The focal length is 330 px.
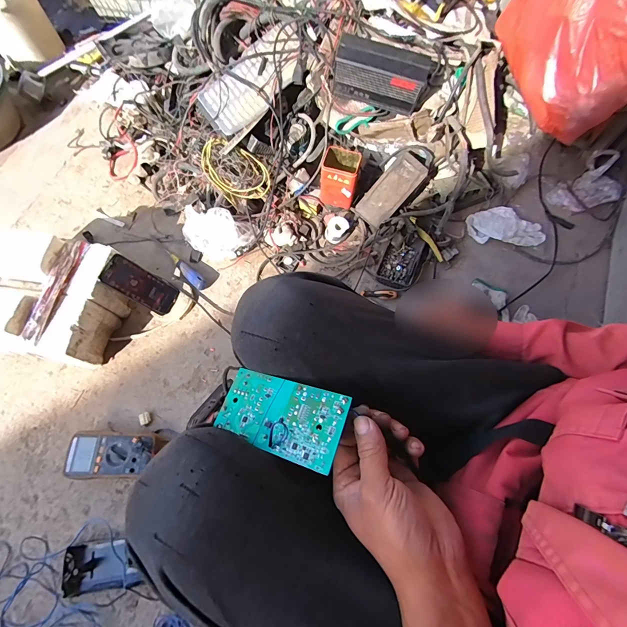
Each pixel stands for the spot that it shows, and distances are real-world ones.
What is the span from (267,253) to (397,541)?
76.3 cm

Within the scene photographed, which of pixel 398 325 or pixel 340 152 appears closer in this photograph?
pixel 398 325

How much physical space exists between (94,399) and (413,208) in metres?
0.929

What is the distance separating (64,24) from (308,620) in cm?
205.6

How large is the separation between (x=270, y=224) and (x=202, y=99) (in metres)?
0.343

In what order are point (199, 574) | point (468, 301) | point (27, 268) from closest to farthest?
point (199, 574), point (468, 301), point (27, 268)

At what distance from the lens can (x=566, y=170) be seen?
2.947 ft

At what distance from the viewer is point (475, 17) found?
0.771 metres

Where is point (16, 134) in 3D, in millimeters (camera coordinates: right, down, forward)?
(-1055, -636, 1191)

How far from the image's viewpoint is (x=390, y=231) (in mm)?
866

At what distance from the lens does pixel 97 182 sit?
1029mm

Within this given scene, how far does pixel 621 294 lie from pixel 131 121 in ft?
4.581

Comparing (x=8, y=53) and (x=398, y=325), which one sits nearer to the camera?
(x=398, y=325)

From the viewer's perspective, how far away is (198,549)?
0.750 feet

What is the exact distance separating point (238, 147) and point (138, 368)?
1.984 ft

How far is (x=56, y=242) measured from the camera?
2.396 ft

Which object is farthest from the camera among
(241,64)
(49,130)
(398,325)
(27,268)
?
(49,130)

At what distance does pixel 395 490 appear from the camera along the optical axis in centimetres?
25.0

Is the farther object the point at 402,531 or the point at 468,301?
the point at 468,301

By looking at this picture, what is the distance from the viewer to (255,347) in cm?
32.5

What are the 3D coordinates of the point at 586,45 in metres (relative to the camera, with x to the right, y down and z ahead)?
(0.468, -0.458, 0.573)

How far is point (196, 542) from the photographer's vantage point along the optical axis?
22.9 centimetres

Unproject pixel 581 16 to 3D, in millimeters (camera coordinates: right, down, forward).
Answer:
(456, -506, 571)
